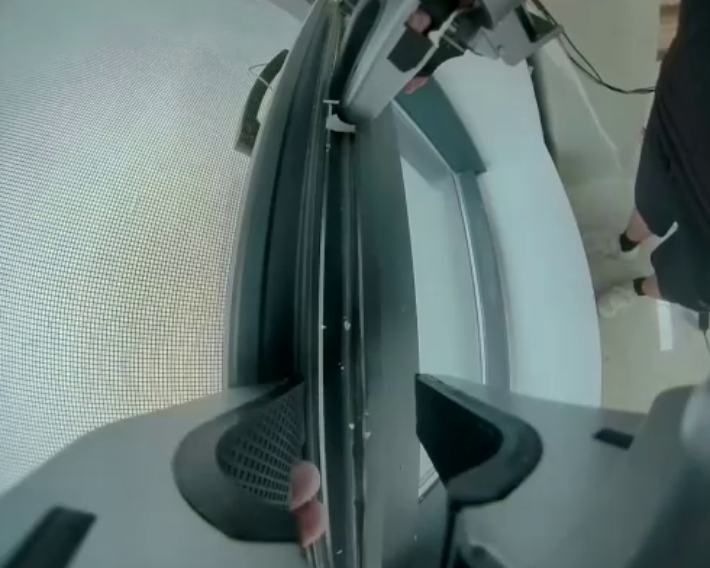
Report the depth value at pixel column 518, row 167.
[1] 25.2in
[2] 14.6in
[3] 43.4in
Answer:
1
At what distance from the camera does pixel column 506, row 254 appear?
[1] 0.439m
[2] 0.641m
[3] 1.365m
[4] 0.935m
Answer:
2
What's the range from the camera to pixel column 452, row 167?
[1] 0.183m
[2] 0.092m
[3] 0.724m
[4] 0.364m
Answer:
3
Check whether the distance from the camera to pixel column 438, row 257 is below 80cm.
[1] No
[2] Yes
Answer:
2
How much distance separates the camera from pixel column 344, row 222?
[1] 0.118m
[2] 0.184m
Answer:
1
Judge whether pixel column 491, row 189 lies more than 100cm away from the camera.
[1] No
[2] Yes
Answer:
1
